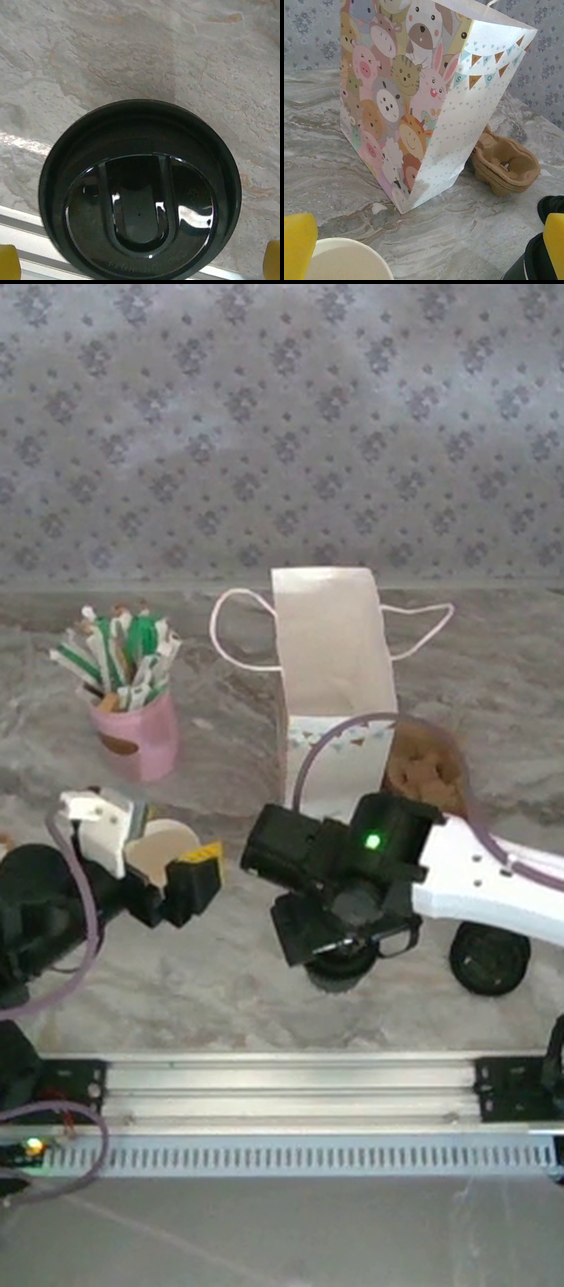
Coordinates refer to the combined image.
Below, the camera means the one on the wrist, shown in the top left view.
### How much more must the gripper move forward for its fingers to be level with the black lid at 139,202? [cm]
2.3

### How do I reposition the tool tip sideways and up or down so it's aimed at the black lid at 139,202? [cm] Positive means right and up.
[-0.1, 0.4]

